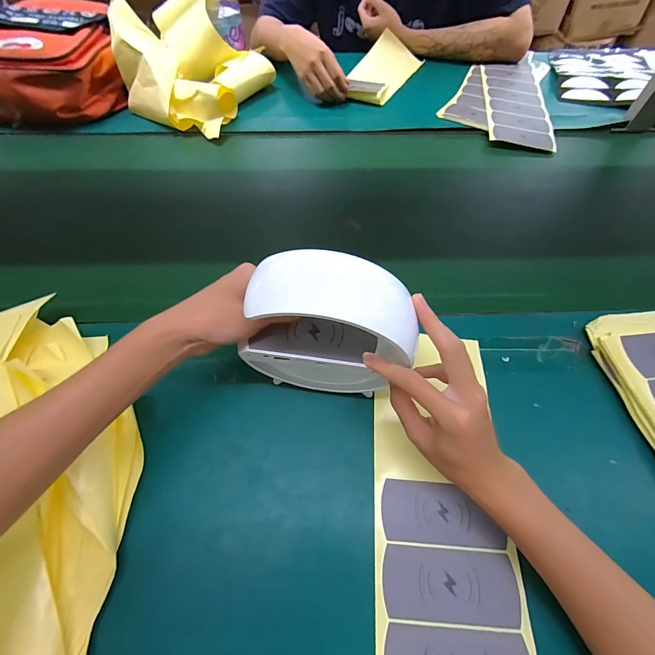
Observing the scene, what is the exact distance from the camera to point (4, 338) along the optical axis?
0.32m

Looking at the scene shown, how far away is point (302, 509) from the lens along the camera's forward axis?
0.982ft

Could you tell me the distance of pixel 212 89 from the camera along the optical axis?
1.904 feet

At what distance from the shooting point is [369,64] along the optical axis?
0.72 m

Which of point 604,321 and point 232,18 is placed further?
point 232,18

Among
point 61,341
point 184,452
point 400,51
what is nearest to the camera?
point 184,452

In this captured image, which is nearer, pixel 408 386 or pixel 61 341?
pixel 408 386

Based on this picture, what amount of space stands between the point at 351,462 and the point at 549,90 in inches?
33.74

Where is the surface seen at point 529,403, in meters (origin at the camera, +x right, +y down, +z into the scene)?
(0.211, 0.079, 0.350)

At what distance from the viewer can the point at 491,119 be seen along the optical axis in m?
0.63

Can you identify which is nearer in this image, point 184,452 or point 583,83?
point 184,452

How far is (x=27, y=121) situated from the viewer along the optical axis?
0.58 m

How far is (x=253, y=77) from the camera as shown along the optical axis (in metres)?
0.64

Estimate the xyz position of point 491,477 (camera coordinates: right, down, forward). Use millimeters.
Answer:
(125, 115, 256)

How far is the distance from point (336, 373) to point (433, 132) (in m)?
0.55

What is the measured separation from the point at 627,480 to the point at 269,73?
2.713 feet

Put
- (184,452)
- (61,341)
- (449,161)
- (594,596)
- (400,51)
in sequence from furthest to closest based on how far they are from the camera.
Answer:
(400,51), (449,161), (61,341), (184,452), (594,596)

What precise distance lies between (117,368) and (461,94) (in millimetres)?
799

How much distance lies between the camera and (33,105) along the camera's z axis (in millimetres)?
558

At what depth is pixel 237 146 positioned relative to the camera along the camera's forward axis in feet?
1.96

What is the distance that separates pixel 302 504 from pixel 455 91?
0.81 m

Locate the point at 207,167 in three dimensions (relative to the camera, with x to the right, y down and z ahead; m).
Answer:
(-0.204, -0.271, 0.567)

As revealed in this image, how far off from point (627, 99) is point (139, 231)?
949 mm
